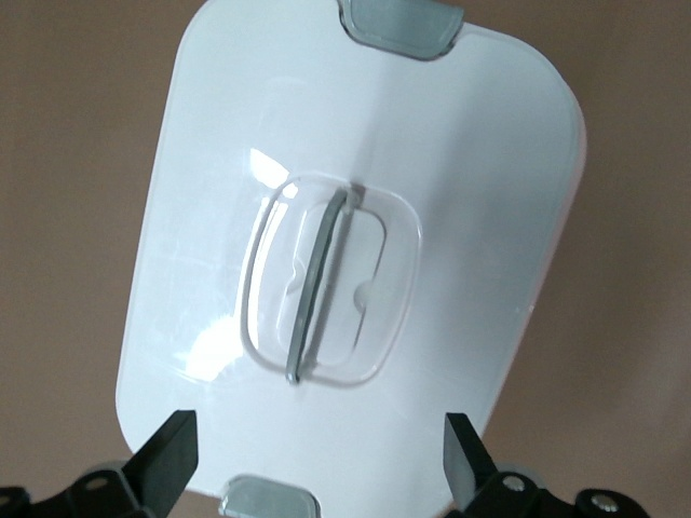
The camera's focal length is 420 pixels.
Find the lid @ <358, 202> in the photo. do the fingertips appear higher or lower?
The fingertips are lower in the photo.
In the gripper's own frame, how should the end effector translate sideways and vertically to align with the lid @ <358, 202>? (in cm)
It's 1.6 centimetres right and 9.1 centimetres up.
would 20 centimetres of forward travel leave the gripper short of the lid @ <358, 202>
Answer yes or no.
no
